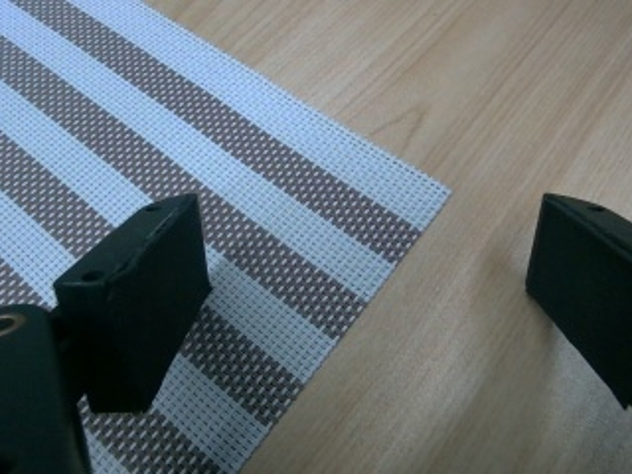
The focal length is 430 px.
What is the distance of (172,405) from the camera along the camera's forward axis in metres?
0.093

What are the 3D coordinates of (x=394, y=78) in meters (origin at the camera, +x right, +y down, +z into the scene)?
(0.023, -0.048, 0.127)

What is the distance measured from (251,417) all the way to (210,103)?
3.38 inches

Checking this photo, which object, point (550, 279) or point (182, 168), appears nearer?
point (550, 279)

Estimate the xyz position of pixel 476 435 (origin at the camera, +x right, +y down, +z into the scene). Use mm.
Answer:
(34, 41, 87)

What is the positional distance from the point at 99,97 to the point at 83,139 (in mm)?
15

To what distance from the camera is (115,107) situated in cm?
12.7

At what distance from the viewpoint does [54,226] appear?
0.112 metres

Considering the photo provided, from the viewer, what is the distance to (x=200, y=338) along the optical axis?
98 mm

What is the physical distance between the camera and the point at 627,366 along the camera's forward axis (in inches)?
2.58

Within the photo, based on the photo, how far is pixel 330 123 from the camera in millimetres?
121

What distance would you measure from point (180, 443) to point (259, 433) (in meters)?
0.016

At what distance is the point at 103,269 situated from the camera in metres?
0.066

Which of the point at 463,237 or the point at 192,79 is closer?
the point at 463,237

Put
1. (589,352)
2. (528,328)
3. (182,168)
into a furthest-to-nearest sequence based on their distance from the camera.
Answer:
1. (182,168)
2. (528,328)
3. (589,352)

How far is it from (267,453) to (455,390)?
4.2cm

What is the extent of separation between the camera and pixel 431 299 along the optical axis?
0.325 ft

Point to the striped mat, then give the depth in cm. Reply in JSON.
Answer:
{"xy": [168, 178], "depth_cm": 11.6}
